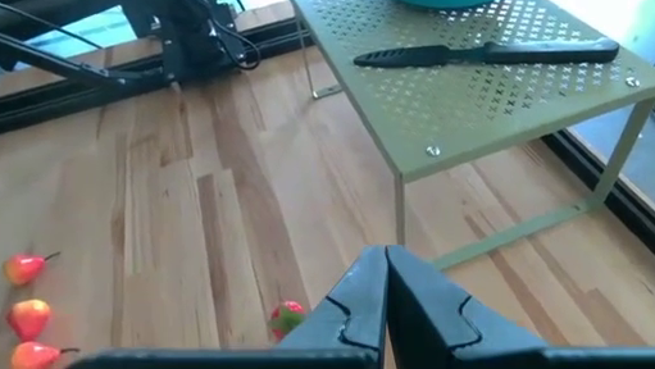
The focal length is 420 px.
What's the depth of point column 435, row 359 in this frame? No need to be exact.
~6 centimeters

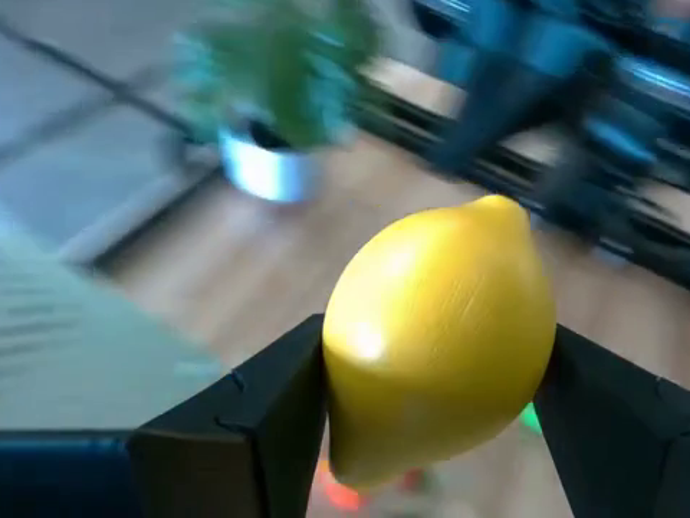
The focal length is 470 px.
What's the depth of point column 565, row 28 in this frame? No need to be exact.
~18 centimeters

